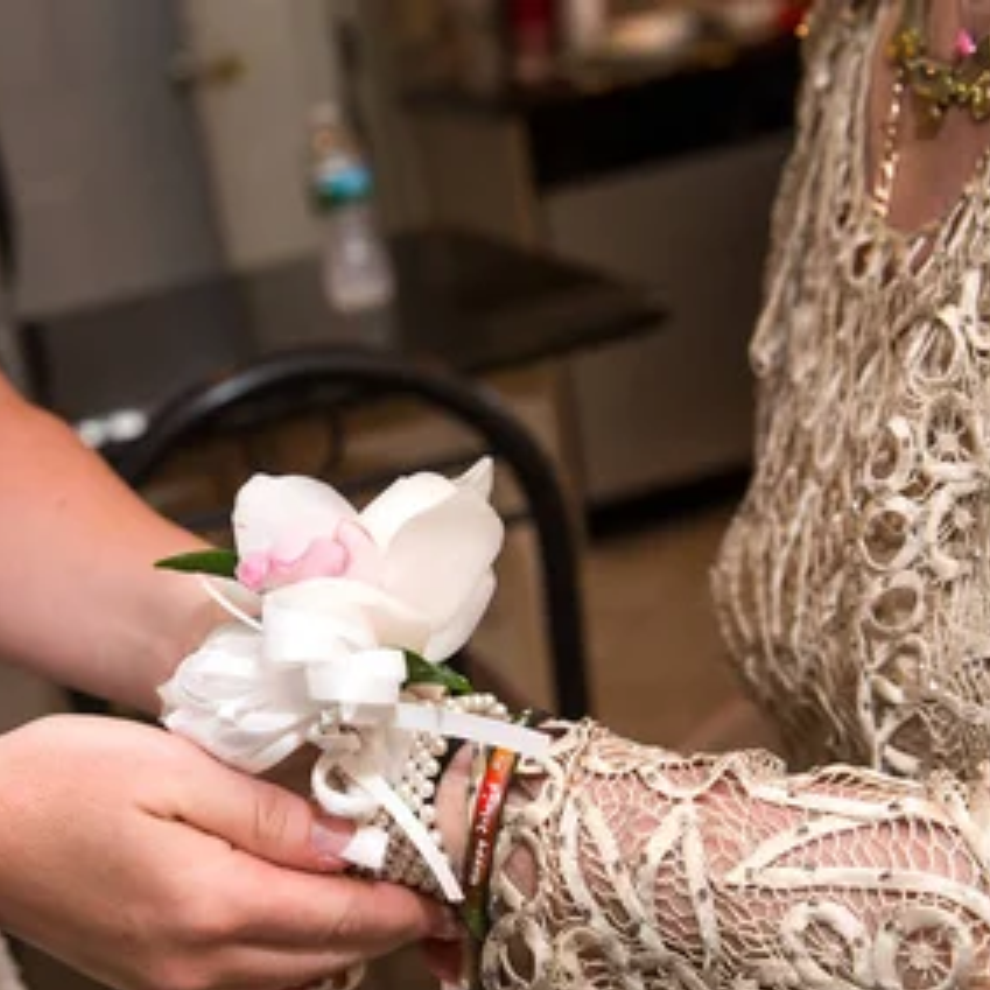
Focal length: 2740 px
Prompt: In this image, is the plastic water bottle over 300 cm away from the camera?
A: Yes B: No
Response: B

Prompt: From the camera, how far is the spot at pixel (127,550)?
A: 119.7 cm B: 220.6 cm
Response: A

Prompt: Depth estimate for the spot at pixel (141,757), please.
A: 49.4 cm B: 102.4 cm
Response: B

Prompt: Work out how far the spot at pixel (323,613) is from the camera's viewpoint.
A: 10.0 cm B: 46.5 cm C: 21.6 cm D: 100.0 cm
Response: D

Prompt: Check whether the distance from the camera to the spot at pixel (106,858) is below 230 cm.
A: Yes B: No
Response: A

